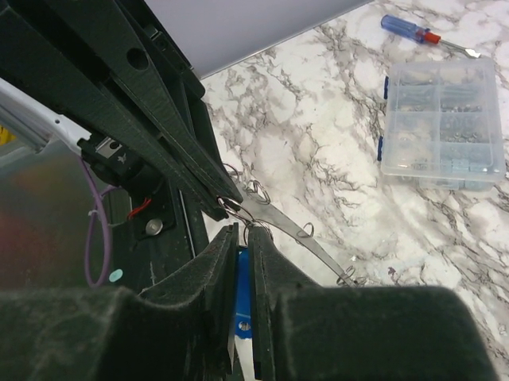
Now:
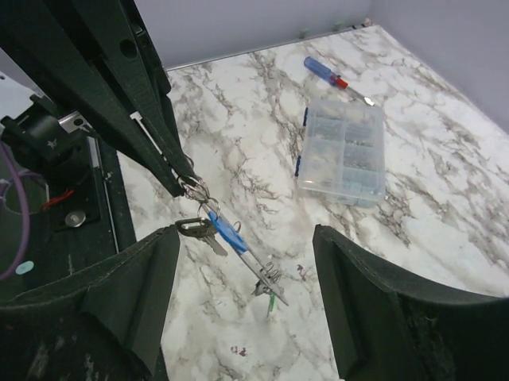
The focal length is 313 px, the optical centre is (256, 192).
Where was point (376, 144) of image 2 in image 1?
[487, 107]
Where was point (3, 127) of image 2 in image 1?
[80, 149]
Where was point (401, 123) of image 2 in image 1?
out of view
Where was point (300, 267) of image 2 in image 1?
[391, 270]
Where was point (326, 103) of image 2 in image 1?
[412, 67]
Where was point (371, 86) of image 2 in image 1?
[475, 32]
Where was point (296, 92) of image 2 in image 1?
[373, 60]
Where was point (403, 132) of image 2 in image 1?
out of view
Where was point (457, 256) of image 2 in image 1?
out of view
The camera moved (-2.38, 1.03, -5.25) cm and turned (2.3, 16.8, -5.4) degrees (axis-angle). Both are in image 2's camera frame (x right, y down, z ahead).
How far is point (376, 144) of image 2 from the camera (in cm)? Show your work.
In image 1: (487, 107)
Lens distortion: small
With the camera's turn undone = (487, 107) rotated by (-2.3, -16.8, 5.4) degrees = (372, 147)
Shift in x = 372 - 376 = -4 px, too small to triangulate
Depth by eye: about 52.7 cm
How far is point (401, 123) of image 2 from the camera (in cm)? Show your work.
In image 1: out of view, so can't triangulate
Depth by eye: about 61.4 cm
